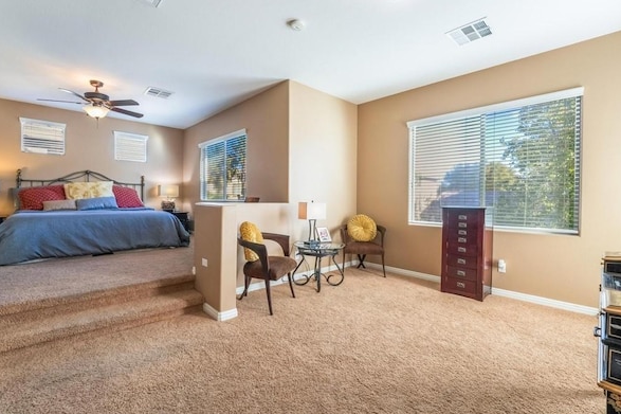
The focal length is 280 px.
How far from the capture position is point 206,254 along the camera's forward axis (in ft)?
9.86

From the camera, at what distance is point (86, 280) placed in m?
2.94

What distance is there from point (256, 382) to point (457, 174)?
3.70 meters

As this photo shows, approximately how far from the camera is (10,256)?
3.45 metres

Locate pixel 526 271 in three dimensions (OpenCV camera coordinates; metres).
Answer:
(2.59, 0.78, 3.48)

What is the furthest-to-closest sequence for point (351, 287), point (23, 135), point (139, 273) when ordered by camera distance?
point (23, 135), point (351, 287), point (139, 273)

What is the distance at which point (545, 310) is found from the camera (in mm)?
3178

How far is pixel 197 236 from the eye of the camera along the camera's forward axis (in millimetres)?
3202

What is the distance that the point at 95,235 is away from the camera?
4076 mm

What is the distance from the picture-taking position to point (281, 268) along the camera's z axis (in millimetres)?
3140

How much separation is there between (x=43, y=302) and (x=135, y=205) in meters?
3.94

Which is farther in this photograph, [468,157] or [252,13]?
[468,157]

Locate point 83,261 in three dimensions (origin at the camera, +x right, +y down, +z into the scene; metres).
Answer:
(-3.14, 0.75, 3.80)

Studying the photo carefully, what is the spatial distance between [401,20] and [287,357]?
3190mm

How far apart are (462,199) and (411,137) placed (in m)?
1.23

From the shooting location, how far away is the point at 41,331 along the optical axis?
7.19ft

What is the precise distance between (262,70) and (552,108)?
3.53 meters

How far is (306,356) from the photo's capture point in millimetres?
2182

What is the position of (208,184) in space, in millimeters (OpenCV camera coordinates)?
(-2331, -505, 6393)

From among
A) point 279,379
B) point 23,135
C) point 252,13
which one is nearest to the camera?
point 279,379

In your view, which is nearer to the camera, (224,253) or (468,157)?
(224,253)

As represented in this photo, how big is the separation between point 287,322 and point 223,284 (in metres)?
0.73

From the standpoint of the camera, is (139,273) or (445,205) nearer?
(139,273)
